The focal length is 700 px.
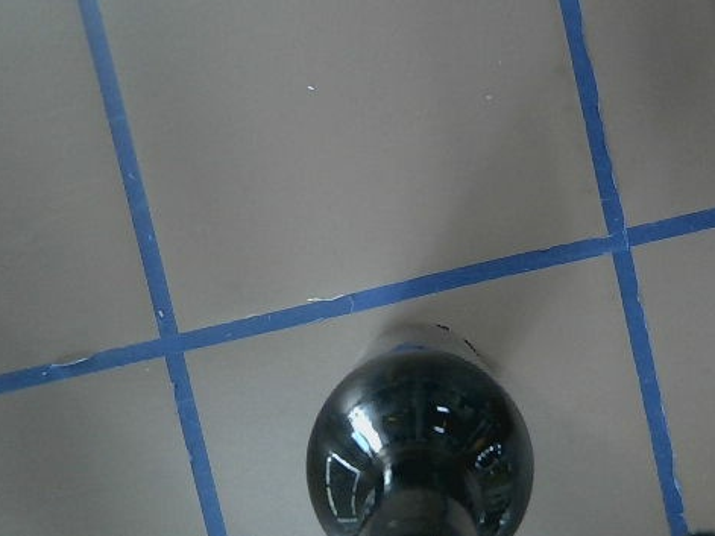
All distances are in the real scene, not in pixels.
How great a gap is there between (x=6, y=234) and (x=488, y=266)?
0.841 ft

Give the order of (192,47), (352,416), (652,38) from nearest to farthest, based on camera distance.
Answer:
(352,416) → (652,38) → (192,47)

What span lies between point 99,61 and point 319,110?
0.118 meters

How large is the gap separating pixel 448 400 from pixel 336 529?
0.175 ft

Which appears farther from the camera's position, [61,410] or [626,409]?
[61,410]

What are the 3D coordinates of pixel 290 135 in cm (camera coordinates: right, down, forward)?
(-3.5, -6.9, 37.2)

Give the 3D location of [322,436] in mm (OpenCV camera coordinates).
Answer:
(-11, 52, 217)

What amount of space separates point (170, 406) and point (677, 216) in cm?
28.6

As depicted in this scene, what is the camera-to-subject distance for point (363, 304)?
371 mm

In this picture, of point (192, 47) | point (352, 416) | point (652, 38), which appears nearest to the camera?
point (352, 416)

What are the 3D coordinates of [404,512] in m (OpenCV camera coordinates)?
(0.010, 0.053, 0.150)

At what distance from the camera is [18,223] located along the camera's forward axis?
38.8cm

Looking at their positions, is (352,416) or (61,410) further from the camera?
(61,410)

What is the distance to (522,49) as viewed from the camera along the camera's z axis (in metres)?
0.359

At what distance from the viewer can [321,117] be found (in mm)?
370

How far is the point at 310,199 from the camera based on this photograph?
37.2 centimetres

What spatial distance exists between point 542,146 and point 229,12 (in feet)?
0.578

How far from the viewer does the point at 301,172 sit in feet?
1.221

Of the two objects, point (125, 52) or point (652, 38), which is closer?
point (652, 38)

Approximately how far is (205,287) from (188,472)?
101 mm

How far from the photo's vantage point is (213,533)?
15.09 inches

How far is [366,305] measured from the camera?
1.216 ft

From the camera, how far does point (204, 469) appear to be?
0.382 m
